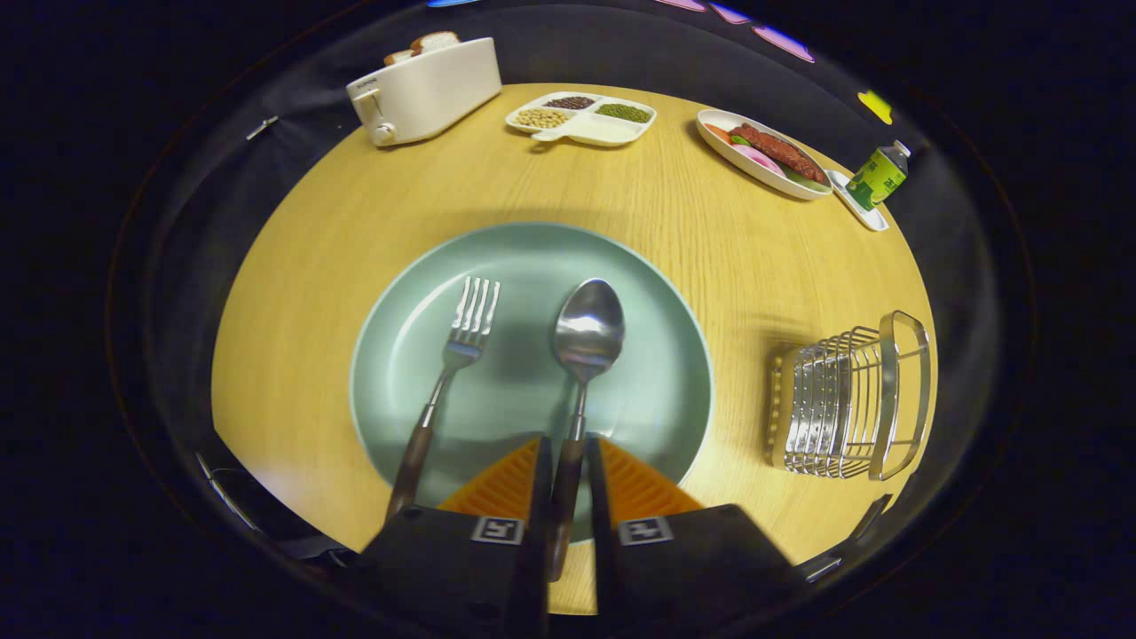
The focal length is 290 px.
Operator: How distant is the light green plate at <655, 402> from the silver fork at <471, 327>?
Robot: 11.9 centimetres
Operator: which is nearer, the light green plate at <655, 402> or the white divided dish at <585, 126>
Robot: the light green plate
